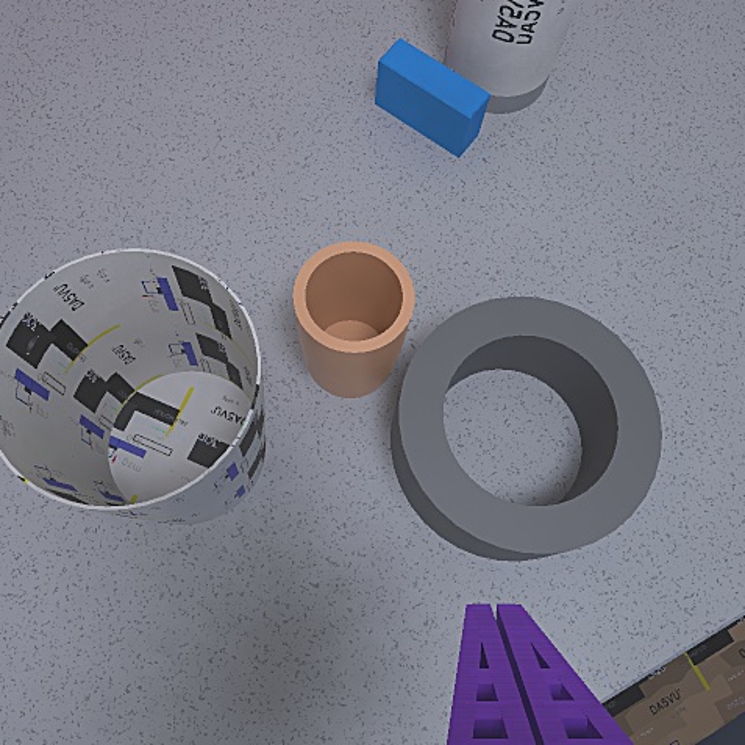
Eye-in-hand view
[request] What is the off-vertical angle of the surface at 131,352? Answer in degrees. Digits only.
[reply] 4
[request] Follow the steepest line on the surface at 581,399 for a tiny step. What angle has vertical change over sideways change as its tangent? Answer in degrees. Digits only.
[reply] 90
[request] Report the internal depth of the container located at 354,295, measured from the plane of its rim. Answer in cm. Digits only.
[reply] 7.0
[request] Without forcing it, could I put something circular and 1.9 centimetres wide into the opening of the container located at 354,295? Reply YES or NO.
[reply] YES.
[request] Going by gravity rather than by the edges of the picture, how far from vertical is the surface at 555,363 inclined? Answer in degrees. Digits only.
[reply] 0
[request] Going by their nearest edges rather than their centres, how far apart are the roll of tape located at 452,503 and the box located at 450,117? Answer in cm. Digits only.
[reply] 10.7
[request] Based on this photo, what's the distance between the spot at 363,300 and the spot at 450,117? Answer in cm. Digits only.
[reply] 11.7
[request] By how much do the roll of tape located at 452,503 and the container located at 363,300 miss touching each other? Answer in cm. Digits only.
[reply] 0.7
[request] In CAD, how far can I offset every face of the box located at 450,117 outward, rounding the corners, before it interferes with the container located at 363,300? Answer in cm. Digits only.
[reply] 10.9
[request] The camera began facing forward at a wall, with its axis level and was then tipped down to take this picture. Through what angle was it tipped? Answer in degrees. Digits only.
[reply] 71
